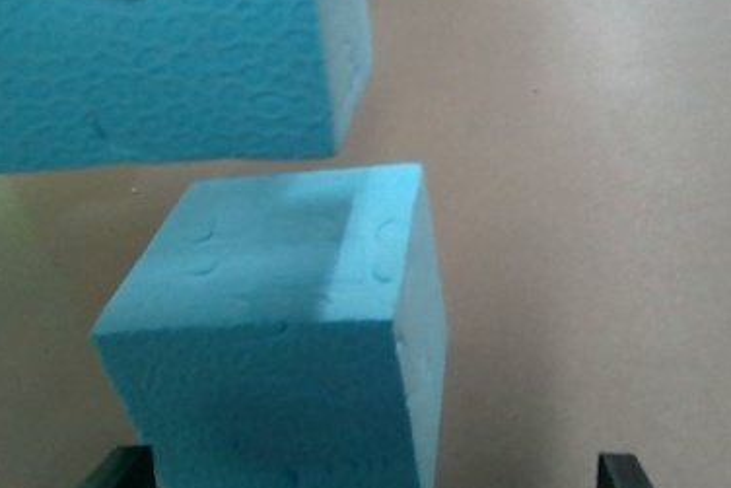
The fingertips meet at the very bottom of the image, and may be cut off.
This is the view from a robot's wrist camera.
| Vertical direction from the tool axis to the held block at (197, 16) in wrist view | up |
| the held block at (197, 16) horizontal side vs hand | left |
